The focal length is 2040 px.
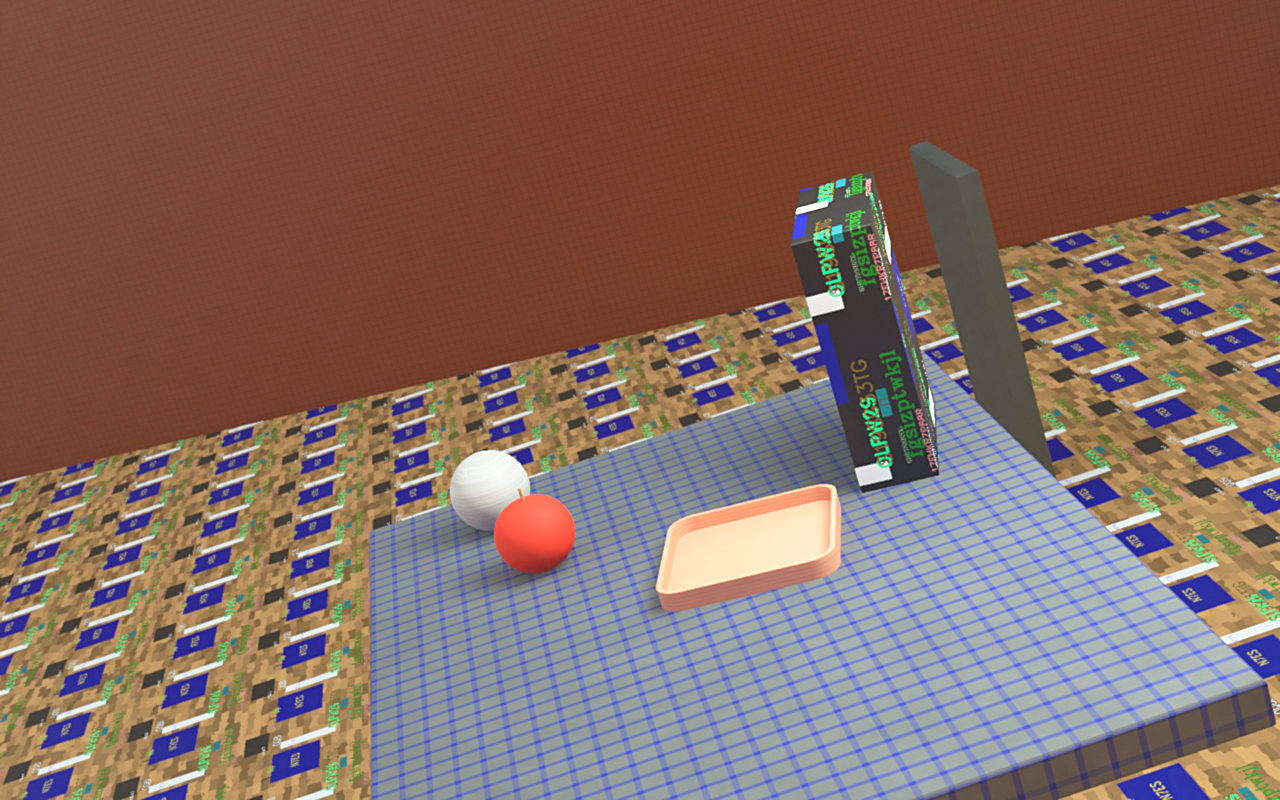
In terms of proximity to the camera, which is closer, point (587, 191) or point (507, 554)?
point (507, 554)

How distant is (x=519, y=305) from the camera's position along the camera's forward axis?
4.53 meters

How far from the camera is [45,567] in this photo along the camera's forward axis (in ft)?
13.75

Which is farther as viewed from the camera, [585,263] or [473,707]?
[585,263]

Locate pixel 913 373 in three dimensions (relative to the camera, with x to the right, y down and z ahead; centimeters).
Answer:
(20.4, -2.0, 152.2)

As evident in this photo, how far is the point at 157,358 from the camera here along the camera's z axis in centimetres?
474.3

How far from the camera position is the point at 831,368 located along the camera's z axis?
59.42 inches

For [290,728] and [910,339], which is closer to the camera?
[910,339]

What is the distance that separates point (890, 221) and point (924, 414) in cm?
281.7

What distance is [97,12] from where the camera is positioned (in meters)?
4.46

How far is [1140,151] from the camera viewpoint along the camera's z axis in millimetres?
4152

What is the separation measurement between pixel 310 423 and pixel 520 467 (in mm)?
2993

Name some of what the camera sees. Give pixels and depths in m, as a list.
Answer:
- tray (751, 548): 1.498 m

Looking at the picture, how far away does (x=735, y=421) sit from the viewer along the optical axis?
1780mm

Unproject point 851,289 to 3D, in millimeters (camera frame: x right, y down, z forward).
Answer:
(154, -81, 1487)

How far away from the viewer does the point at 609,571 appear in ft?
5.07

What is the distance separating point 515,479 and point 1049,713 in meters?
0.63

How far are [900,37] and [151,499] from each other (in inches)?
73.87
